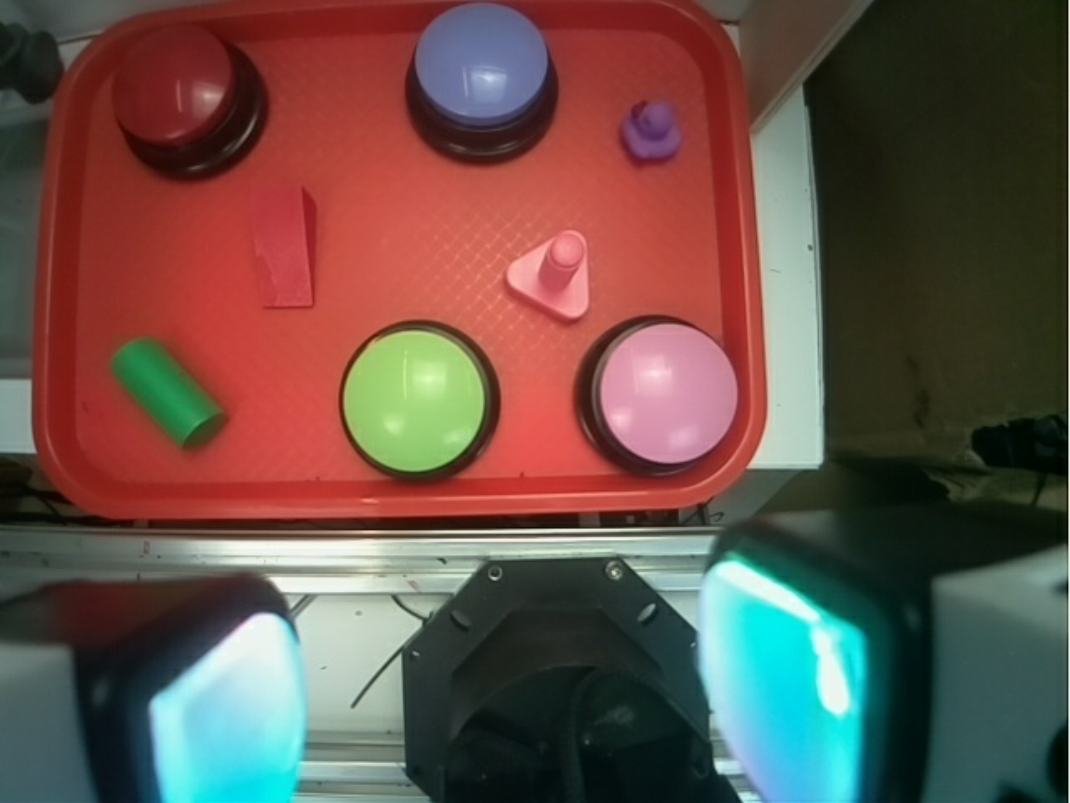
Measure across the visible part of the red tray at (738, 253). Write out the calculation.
True size ≈ 39.4 cm
Opposite edges: (39, 260), (758, 260)
Size in pixels = 758 − 39 = 719 px
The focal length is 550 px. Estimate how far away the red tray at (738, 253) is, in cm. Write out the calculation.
Depth = focal length × true size / size in pixels = 550 × 39.4 / 719 = 30.1 cm
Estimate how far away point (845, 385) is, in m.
0.33
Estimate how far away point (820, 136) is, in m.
0.32
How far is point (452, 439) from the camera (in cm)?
26.6
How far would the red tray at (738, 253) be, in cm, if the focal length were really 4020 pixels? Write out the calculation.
Depth = focal length × true size / size in pixels = 4020 × 39.4 / 719 = 220.3 cm
